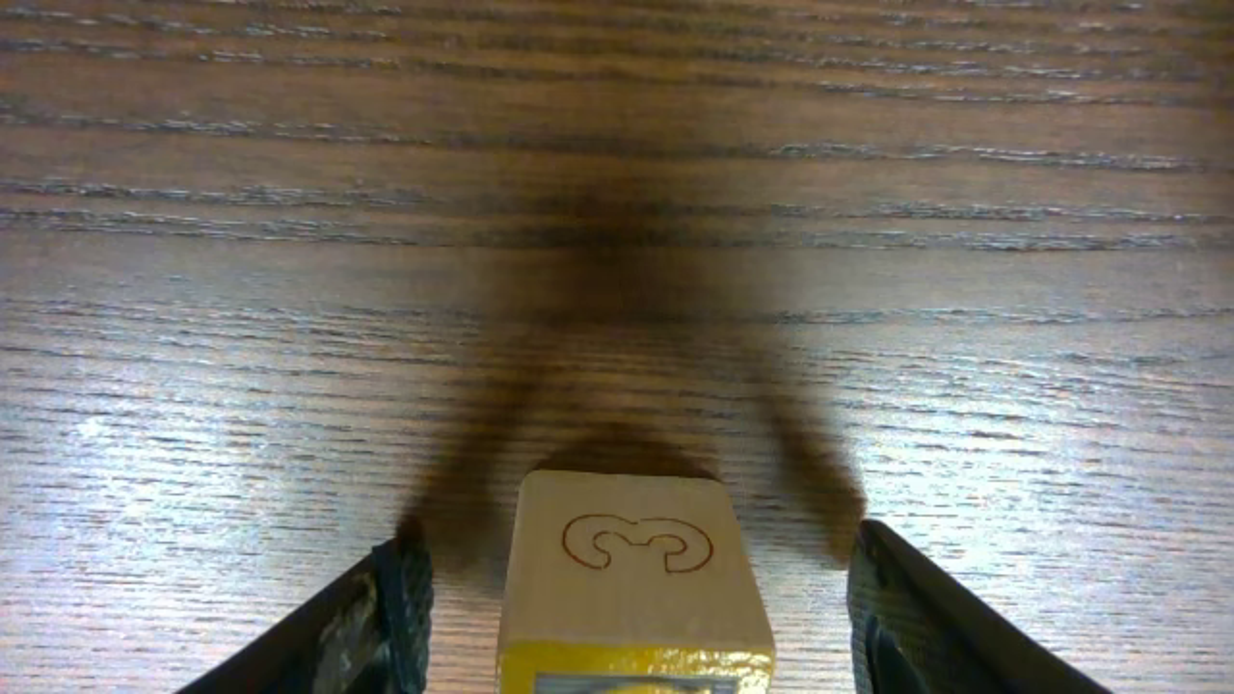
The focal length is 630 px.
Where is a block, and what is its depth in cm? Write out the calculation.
Pixel: (631, 610)
Opposite edges: (508, 582), (754, 582)
Size in pixels = 754 - 508 = 246 px
Actual size ≈ 2.9 cm
Depth = focal length · actual size / size in pixels = 630 · 2.9 / 246 = 7.4 cm
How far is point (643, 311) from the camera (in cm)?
8.1
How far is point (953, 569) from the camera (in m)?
0.102
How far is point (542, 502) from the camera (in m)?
0.084
